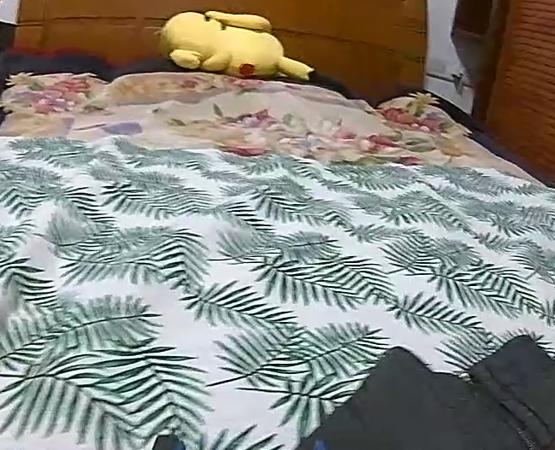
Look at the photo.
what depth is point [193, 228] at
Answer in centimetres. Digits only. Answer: 59.8
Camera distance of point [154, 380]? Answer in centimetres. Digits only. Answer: 36.4
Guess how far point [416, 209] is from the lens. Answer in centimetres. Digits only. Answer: 78.9
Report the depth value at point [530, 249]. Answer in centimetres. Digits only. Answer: 71.2
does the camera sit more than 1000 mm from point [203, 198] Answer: No.
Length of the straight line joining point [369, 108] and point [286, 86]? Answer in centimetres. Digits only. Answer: 26.7
